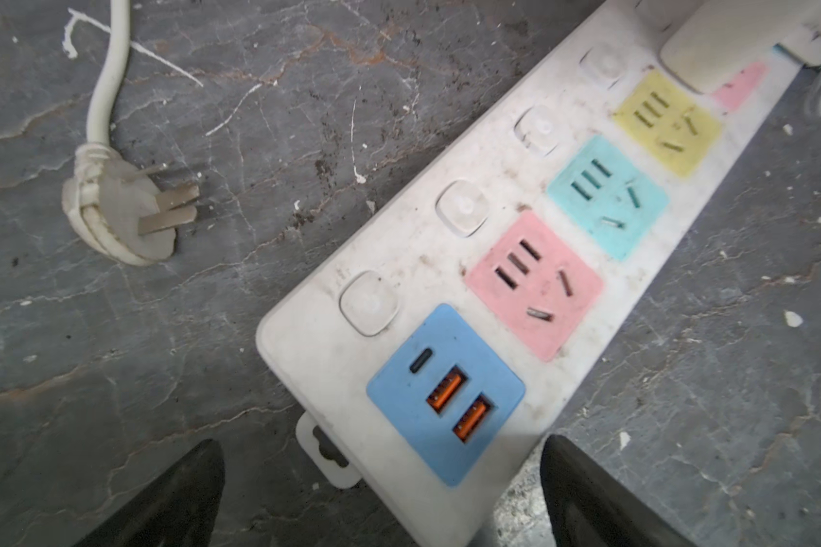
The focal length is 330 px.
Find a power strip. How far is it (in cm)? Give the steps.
Position in the image: (433, 346)
Endpoints: (420, 174), (625, 317)
Size in the image = √((625 - 420)² + (317 - 174)²) = 250 px
Real size ≈ 7.7 cm
Distance from the camera = focal length · real size / size in the image = 330 · 7.7 / 250 = 10.2 cm
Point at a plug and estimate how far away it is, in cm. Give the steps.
Position in the image: (126, 216)
Endpoints: (109, 256), (141, 170)
Size in the image = √((141 - 109)² + (256 - 170)²) = 92 px
Real size ≈ 3.1 cm
Distance from the camera = focal length · real size / size in the image = 330 · 3.1 / 92 = 11.1 cm
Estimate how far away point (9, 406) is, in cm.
10.7
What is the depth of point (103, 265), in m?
0.120
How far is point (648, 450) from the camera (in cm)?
12.2
